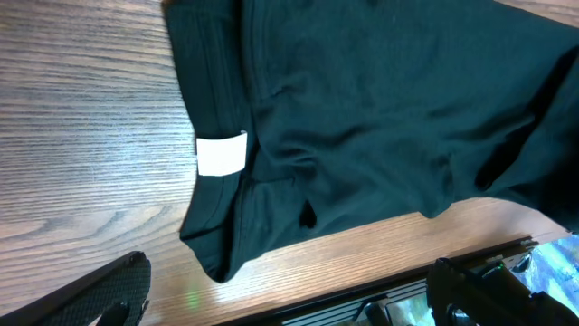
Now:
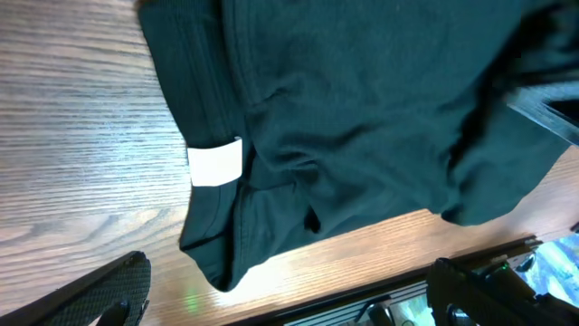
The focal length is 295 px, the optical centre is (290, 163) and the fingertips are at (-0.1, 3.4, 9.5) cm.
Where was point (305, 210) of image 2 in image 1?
[302, 205]
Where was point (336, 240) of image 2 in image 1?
[331, 238]
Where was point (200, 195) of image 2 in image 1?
[204, 185]
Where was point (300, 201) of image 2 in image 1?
[298, 196]
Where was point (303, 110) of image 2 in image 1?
[305, 108]
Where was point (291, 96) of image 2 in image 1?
[296, 94]
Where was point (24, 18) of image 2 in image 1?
[44, 32]
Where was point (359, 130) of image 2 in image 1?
[355, 131]
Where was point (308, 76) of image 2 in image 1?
[312, 76]
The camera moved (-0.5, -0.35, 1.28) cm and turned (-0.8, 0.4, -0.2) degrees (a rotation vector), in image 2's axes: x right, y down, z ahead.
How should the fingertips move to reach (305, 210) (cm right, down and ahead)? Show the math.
Match in image 1: (302, 205)
Lens distortion: small
Corrected for the turn = (302, 205) rotated by (0.8, -0.4, 0.2) degrees = (300, 201)
Shift in y = 201 - 210 = -9 px, too small to triangulate
Depth by eye ≈ 21.8 cm
Right of the camera = (x - centre x) * depth / focal length = (305 - 290) * 21.8 / 295 = 1.1 cm
Down from the camera = (y - centre y) * depth / focal length = (210 - 163) * 21.8 / 295 = 3.5 cm
Offset = (right, down, depth) - fingertips = (1.1, 3.5, 21.8) - (-0.1, 3.4, 9.5) = (1.2, 0.1, 12.3) cm
Between the fingers? no
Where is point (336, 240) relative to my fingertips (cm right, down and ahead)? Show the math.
Match in image 1: (331, 238)
Lens distortion: small
Corrected for the turn = (331, 238) rotated by (0.8, -0.4, 0.2) degrees = (329, 234)
Shift in x = 329 - 336 = -7 px, too small to triangulate
Depth by eye ≈ 31.1 cm
Right of the camera = (x - centre x) * depth / focal length = (336 - 290) * 31.1 / 295 = 4.8 cm
Down from the camera = (y - centre y) * depth / focal length = (240 - 163) * 31.1 / 295 = 8.1 cm
Offset = (right, down, depth) - fingertips = (4.8, 8.1, 31.1) - (-0.1, 3.4, 9.5) = (4.9, 4.7, 21.6) cm
Between the fingers? no
